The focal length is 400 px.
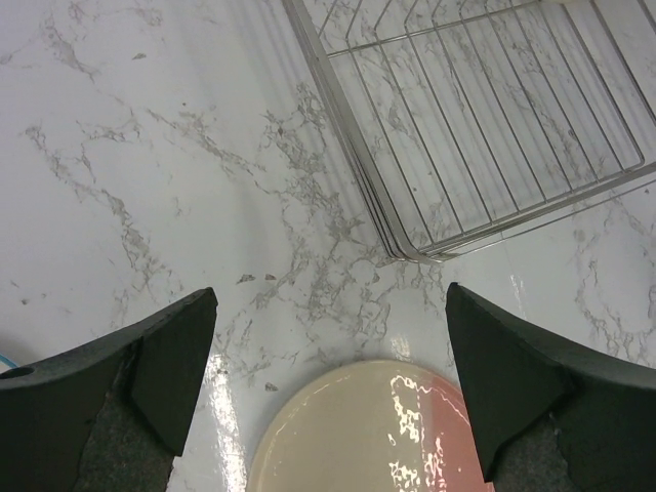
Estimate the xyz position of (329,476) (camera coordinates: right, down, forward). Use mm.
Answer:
(-3, 184, 320)

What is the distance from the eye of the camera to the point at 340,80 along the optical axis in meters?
0.39

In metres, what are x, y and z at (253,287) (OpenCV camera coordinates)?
(-0.068, 0.034, 0.340)

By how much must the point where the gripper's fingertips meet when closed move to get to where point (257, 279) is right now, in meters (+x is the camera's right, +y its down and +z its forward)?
(-0.063, 0.008, 0.193)

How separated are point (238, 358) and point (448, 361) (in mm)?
180

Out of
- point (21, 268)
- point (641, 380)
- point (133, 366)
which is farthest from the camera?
point (21, 268)

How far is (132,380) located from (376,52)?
0.39 metres

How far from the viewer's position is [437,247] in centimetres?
36.5

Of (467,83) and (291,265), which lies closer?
(291,265)

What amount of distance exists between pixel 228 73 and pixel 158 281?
20.1 cm

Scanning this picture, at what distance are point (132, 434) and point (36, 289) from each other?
300 millimetres

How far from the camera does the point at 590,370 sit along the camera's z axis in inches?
2.90

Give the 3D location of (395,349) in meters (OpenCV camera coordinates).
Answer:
(0.053, 0.087, 0.347)

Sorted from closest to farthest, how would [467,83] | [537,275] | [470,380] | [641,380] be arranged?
[641,380] < [470,380] < [537,275] < [467,83]

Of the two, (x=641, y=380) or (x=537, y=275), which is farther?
(x=537, y=275)

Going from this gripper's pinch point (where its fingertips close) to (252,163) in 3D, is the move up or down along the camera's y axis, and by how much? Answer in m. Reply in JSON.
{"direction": "up", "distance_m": 0.094}

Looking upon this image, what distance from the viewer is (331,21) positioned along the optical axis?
40.0 cm

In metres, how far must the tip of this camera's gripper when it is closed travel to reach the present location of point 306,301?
0.20

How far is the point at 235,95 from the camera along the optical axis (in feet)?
1.22

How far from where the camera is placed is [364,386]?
32.1 centimetres

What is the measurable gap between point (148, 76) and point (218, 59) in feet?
0.22

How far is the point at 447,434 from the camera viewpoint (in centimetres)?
33.3

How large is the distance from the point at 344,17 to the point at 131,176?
259 millimetres

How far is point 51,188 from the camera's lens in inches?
13.15

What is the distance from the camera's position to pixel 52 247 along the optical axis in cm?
32.5

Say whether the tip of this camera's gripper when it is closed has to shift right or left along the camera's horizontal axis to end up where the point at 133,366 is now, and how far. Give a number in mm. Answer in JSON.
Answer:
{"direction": "left", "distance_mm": 43}
